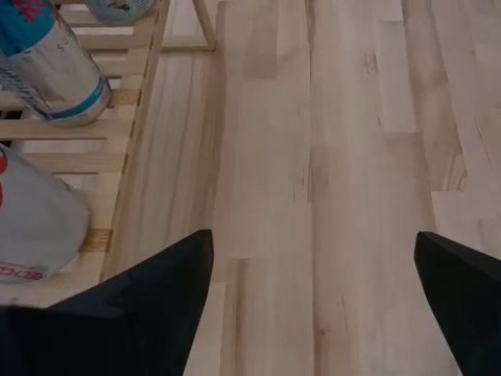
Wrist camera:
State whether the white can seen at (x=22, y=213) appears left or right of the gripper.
I'd say left.
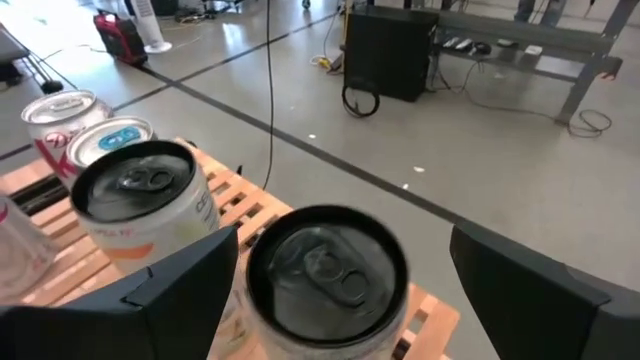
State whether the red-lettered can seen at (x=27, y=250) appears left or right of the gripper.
I'd say left.
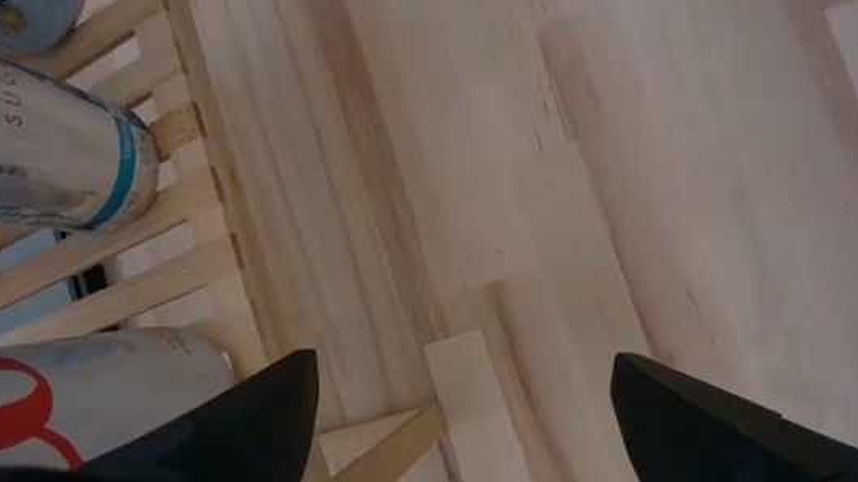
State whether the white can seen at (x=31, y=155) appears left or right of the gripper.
I'd say left.
